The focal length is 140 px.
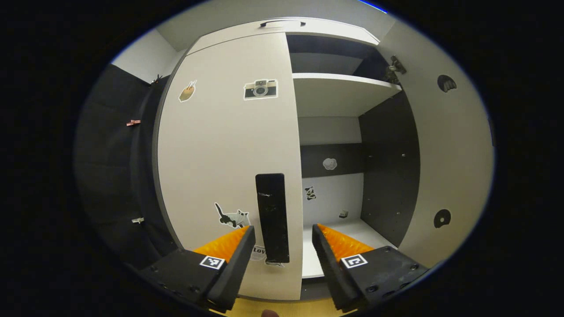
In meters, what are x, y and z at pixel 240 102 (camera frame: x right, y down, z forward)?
(-0.059, -0.096, 0.181)

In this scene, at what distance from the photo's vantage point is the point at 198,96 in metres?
0.19

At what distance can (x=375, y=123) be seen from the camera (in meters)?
0.34

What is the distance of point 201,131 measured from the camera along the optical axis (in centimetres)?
18.5

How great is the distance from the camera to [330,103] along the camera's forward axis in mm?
339

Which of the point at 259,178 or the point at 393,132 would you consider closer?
the point at 259,178

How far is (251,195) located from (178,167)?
5.36 inches

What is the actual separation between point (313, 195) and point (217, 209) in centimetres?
37.3

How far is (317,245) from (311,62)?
50.8cm

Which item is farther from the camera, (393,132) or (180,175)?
(393,132)

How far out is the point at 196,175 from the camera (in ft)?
0.61

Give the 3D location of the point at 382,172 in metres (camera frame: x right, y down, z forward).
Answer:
(0.294, 0.038, 0.335)

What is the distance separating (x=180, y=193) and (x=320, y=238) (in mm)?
222

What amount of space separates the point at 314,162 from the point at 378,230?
35.2 cm

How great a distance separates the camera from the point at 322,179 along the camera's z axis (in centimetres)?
48.3

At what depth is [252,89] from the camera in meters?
0.18

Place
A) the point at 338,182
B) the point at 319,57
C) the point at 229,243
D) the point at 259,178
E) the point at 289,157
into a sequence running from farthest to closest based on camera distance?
the point at 338,182 > the point at 319,57 > the point at 289,157 > the point at 259,178 > the point at 229,243

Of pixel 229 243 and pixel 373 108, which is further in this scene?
pixel 373 108

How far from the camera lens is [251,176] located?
0.18 meters

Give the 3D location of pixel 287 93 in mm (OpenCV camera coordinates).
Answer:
(9, -108, 177)

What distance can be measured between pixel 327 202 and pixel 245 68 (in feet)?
1.70

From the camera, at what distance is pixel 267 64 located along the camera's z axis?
17.9cm

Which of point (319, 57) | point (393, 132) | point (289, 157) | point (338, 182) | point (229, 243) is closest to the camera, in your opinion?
point (229, 243)
